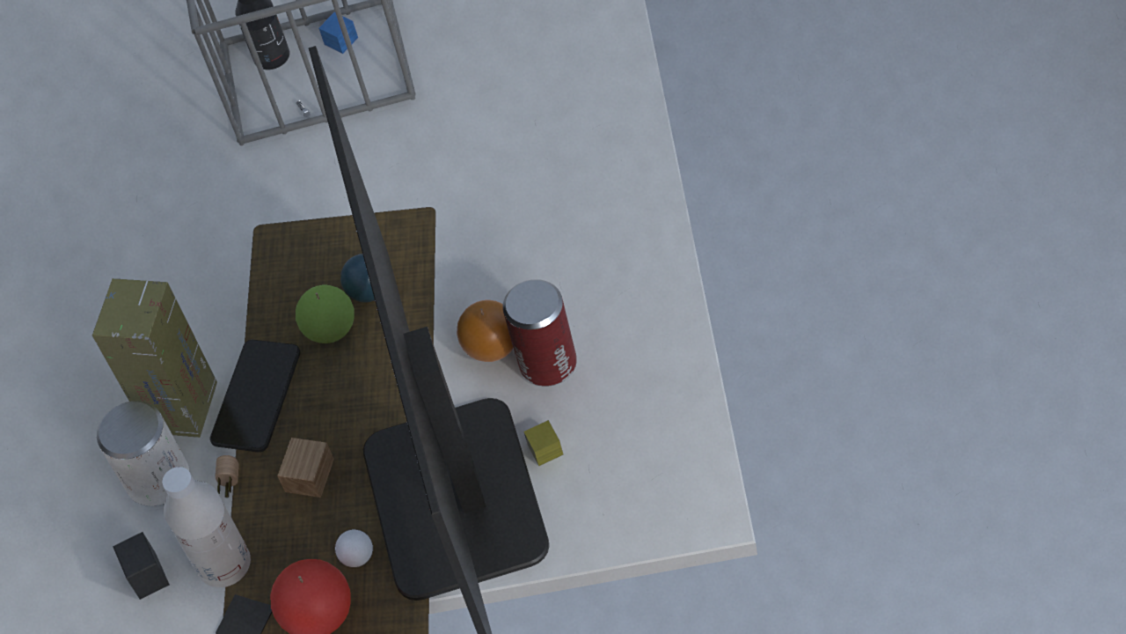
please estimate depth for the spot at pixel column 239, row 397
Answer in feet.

8.1 ft

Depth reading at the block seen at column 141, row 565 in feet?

7.6 ft

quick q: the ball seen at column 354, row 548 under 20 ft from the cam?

yes

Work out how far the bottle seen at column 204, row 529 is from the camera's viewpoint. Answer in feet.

7.3 ft

